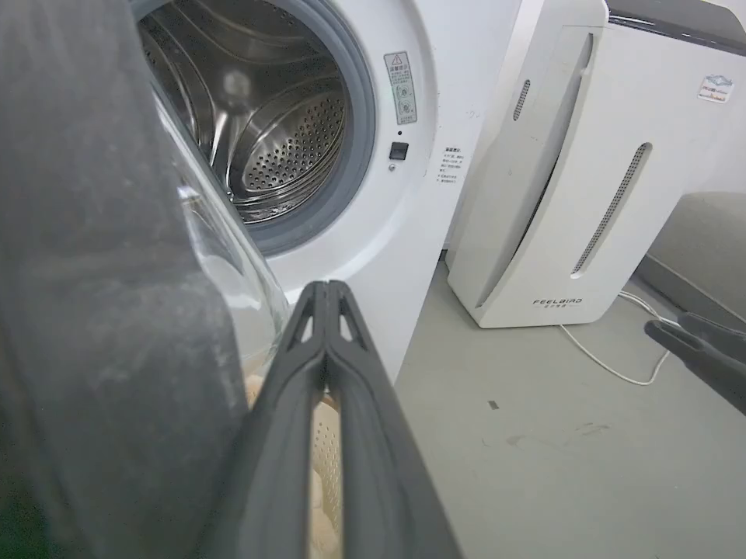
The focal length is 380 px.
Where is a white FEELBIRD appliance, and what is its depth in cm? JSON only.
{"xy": [564, 195], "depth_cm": 73.3}
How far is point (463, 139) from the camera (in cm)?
46.6
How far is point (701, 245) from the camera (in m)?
1.12
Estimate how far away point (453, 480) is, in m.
0.63
